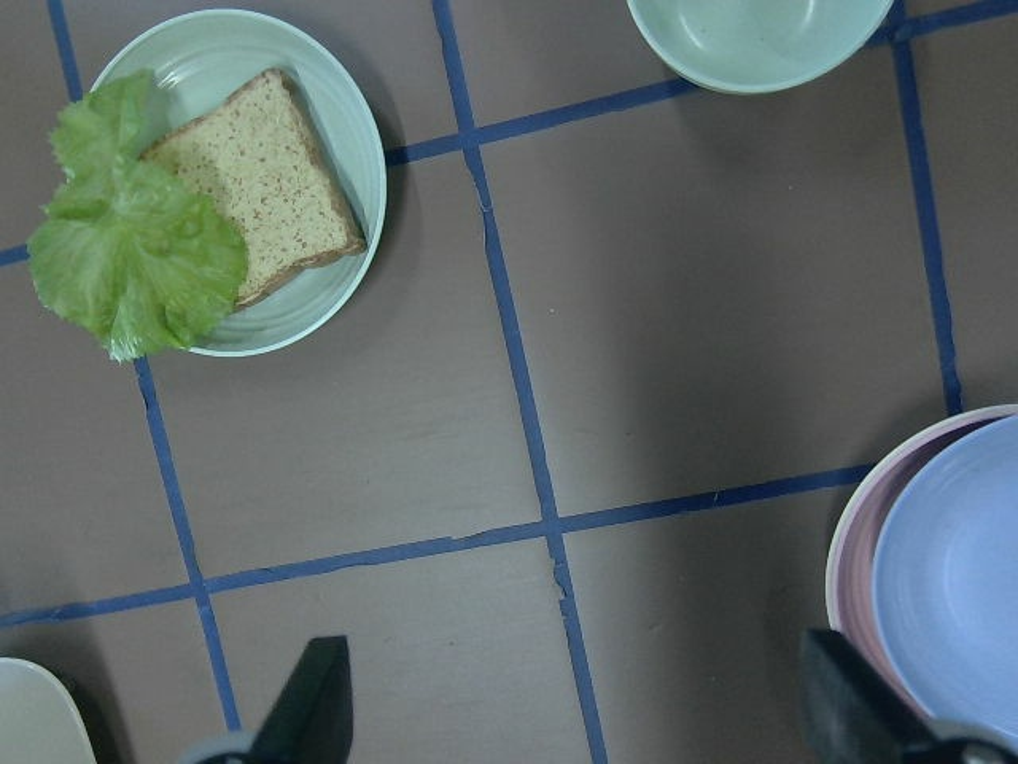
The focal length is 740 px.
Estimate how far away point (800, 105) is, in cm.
41.5
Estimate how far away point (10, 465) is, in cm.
50.5
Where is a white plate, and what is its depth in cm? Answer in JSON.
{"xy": [202, 54], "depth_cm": 44.6}
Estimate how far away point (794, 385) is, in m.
0.432
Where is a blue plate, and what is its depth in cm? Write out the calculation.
Pixel: (945, 565)
Endpoints: (945, 449), (945, 718)
Size in the image = 718 − 449 = 269 px
Real size ≈ 16.1 cm
Distance from the camera = focal length × real size / size in the image = 740 × 16.1 / 269 = 44.3 cm
